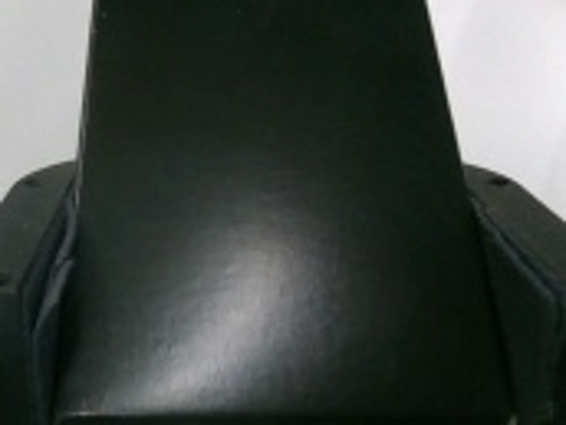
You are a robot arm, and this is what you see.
The z-distance from the camera to the surface at (245, 209) is nine centimetres.
The distance from the camera to the surface at (228, 354) comes out to eight centimetres.
Looking at the surface at (373, 67) and the surface at (498, 47), what sits nearer the lens is the surface at (373, 67).
The z-distance from the camera to the surface at (90, 126) is nine centimetres.
The difference in camera distance, the surface at (541, 90) minus the surface at (169, 1), is nine centimetres.
From the surface at (228, 354) to the surface at (169, 1) it is six centimetres.
